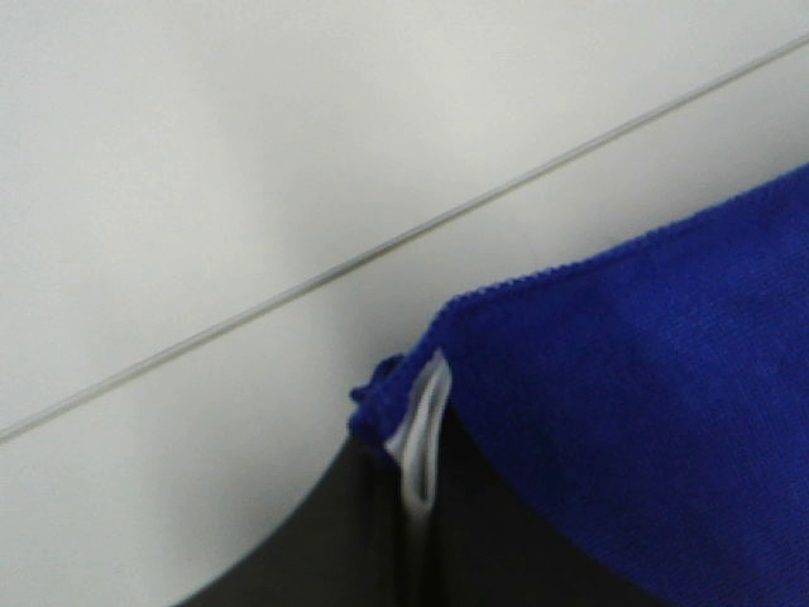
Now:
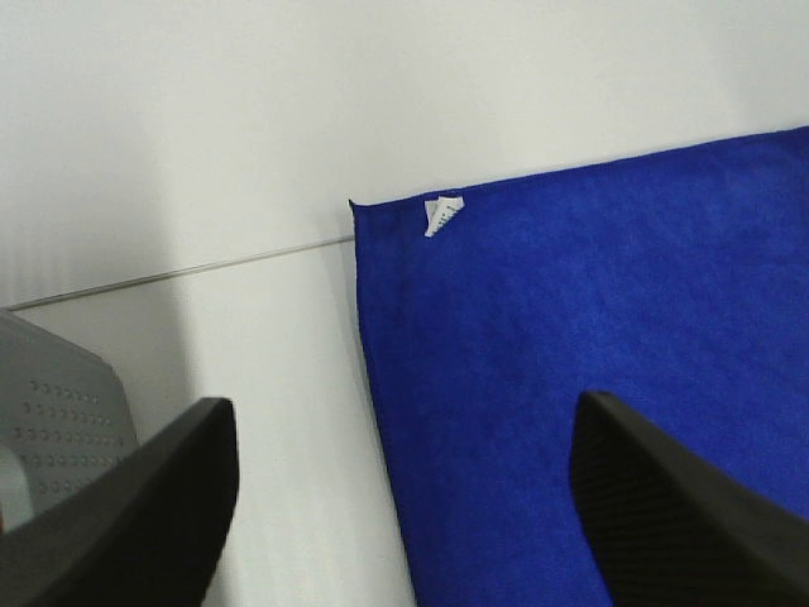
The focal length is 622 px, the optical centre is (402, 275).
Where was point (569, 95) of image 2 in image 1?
[469, 29]
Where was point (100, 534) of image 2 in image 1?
on the gripper
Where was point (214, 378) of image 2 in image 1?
out of view
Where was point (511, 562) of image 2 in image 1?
out of view
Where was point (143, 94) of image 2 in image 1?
out of view
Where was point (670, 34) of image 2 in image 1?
out of view
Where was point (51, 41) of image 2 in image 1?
out of view
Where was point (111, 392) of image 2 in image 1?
out of view
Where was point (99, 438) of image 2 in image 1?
out of view
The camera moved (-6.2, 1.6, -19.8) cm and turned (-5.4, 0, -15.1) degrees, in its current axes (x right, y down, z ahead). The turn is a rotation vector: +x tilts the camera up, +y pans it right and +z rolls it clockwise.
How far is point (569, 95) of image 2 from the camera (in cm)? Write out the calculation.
In image 1: (469, 29)
Lens distortion: small
With the camera's turn undone = (469, 29) rotated by (5.4, 0, 15.1) degrees = (544, -13)
Shift in y = -13 - 95 = -108 px
Pixels from centre = -13 - 275 = -288 px
Depth = (focal length * move down - pixels from centre * move ahead) / shift = (622 * 1.6 - (-288) * (-19.8)) / (-108) = (995.2 - 5702.4) / (-108) = -4707.2 / (-108) = 43.6 cm
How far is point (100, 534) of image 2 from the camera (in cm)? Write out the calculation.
In image 1: it moves with the camera, so can't triangulate
Depth ≈ 7.3 cm
